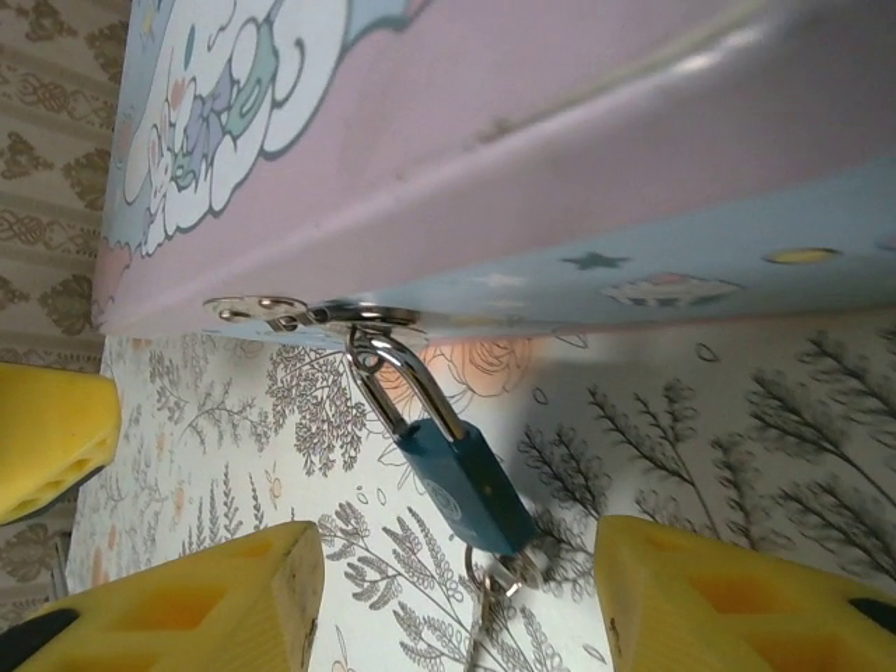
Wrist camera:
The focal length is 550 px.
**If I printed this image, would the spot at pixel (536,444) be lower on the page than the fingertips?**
No.

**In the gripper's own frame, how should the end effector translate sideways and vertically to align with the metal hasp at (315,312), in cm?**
Move the gripper 2.3 cm left and 3.8 cm up.

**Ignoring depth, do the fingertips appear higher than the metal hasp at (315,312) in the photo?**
No.

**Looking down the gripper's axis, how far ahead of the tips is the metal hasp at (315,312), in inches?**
Roughly 0.5 in.

